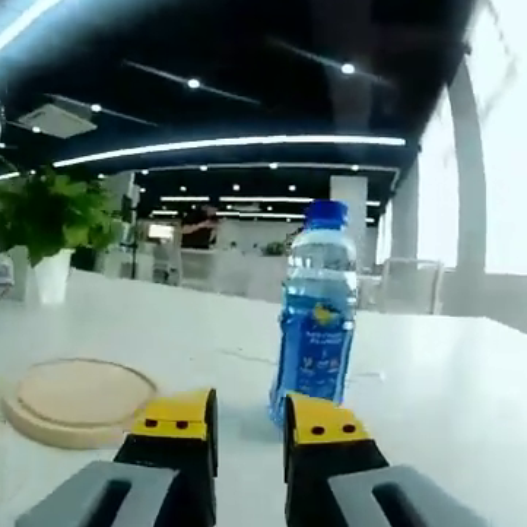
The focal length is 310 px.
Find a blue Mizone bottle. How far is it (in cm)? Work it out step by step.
Location: (314, 305)
Edges: (281, 310), (354, 318)
Size in pixels = sqrt((354 - 281)**2 + (318 - 310)**2) = 73 px
Real size ~ 6.2 cm
Distance = focal length * real size / size in pixels = 310 * 6.2 / 73 = 26.3 cm
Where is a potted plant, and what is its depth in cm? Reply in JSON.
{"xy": [43, 216], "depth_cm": 53.4}
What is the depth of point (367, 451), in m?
0.063
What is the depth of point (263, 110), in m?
3.557
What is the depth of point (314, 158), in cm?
465.0
